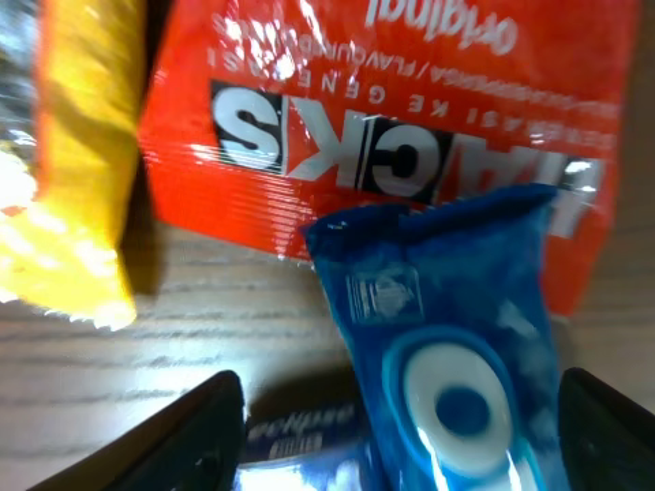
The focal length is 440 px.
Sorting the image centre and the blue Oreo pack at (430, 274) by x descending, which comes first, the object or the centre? The object.
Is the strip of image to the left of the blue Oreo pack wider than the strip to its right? Yes.
